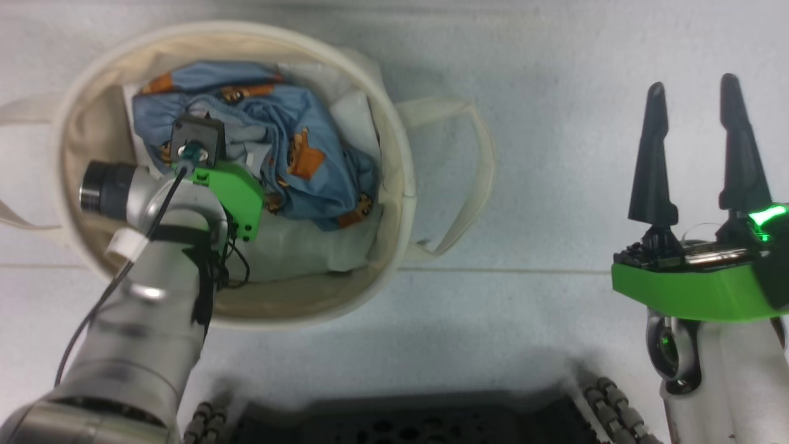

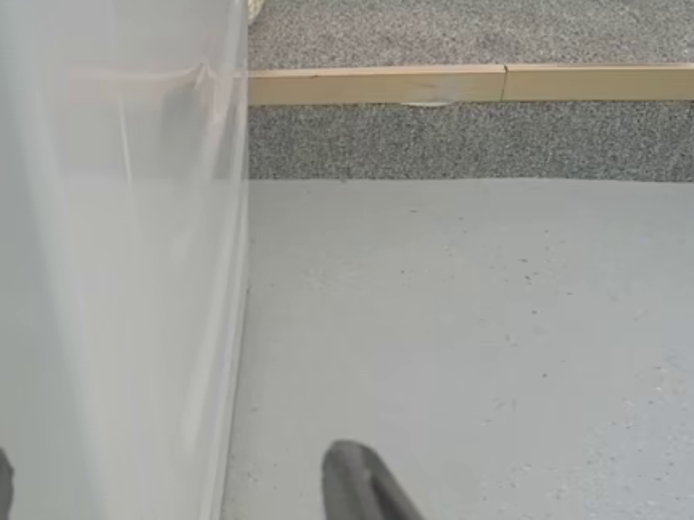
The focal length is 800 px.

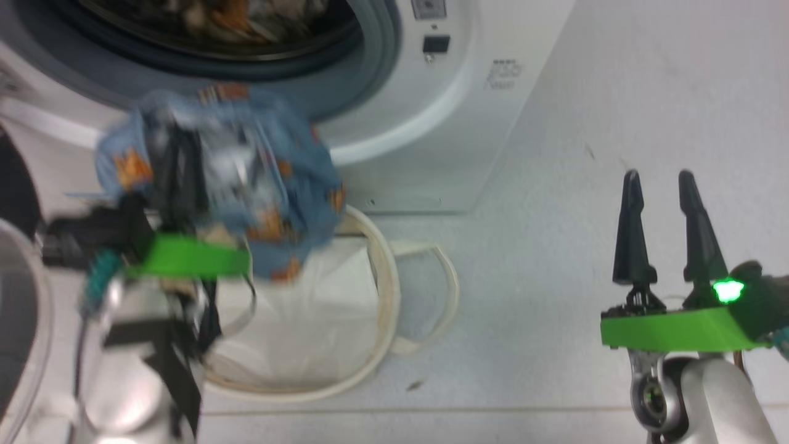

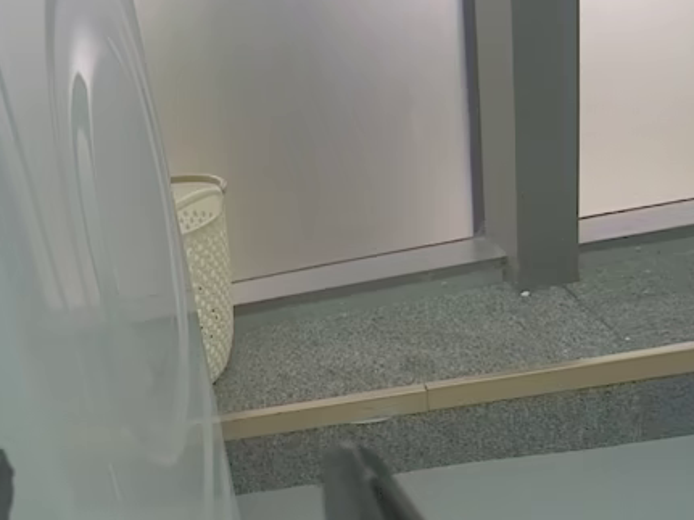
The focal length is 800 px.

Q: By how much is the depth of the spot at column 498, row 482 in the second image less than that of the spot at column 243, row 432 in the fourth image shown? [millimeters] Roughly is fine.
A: 395mm
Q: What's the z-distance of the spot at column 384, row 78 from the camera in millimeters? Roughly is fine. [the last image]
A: 1229mm
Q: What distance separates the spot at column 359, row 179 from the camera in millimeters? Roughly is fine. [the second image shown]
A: 869mm
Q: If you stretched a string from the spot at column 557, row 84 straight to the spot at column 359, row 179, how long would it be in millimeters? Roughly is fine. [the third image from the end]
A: 202mm
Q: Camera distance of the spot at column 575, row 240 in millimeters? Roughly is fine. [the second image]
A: 802mm
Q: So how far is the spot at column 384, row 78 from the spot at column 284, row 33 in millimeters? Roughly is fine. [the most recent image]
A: 160mm
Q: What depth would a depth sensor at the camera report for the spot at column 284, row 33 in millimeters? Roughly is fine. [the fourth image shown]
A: 1186mm
